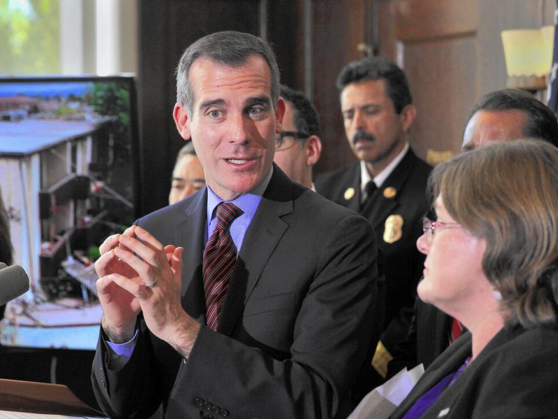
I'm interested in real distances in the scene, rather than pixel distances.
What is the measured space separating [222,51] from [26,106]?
138 inches

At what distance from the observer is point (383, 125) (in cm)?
797

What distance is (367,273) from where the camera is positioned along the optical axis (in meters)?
3.69

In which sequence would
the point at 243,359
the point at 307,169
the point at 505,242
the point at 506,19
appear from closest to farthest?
the point at 505,242 → the point at 243,359 → the point at 307,169 → the point at 506,19

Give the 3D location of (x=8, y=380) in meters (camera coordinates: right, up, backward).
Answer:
(-0.52, -0.33, -3.23)

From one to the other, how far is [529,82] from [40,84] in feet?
7.71

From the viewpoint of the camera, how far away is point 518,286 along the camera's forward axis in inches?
114

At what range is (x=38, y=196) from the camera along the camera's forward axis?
715cm

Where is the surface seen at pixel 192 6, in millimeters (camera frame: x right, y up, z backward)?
(-545, 1277, -10559)

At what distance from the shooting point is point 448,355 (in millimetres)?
3349

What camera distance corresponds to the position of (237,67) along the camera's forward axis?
12.6 ft

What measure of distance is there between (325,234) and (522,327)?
2.98 feet

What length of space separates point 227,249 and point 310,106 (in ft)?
9.30

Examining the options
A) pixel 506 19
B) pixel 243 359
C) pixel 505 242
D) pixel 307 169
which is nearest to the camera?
pixel 505 242

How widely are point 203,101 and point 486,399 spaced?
136 centimetres

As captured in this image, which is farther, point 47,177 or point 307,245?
point 47,177

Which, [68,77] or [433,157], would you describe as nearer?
[68,77]

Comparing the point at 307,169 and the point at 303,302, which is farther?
the point at 307,169

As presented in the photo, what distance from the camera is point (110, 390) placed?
12.1 feet

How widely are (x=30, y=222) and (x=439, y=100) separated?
11.2ft

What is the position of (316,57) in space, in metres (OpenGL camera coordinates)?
(0.25, 1.02, -11.27)

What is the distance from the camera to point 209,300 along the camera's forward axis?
3.75 metres

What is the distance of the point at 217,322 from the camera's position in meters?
3.64
